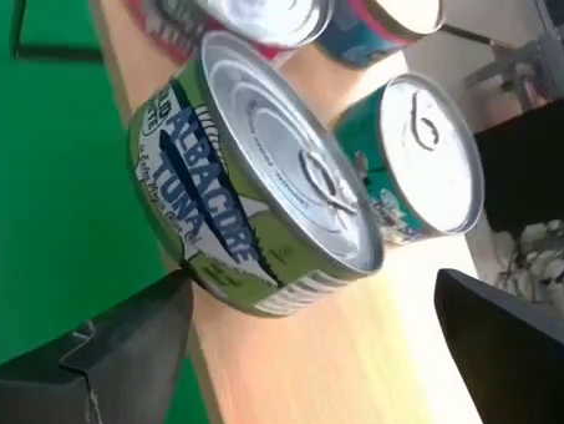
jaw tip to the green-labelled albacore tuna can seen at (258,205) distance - 3cm
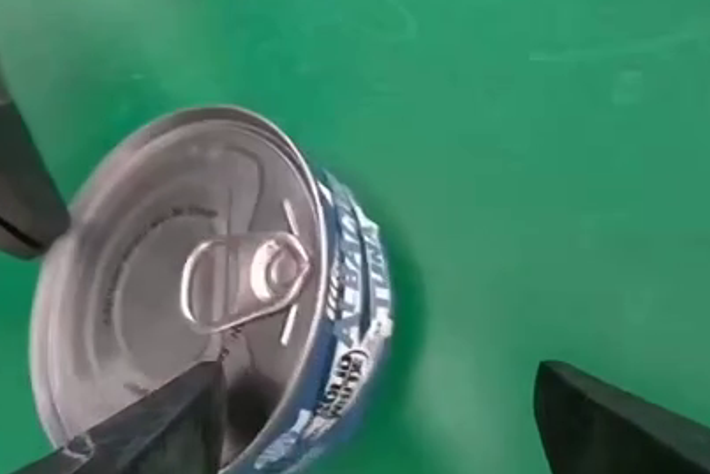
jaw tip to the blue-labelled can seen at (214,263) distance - 5cm
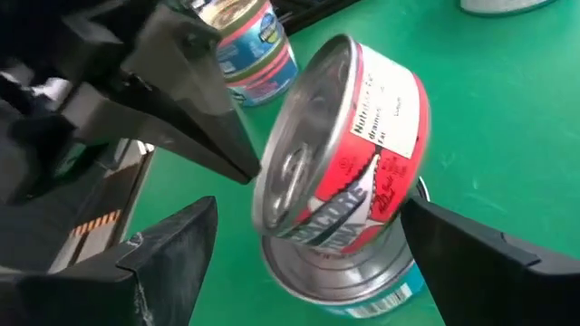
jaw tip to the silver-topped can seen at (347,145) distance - 3cm
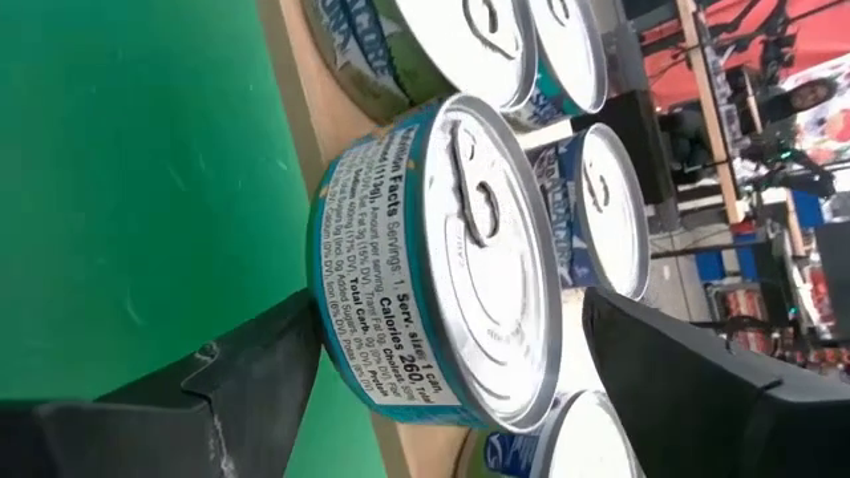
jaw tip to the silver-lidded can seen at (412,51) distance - 7cm
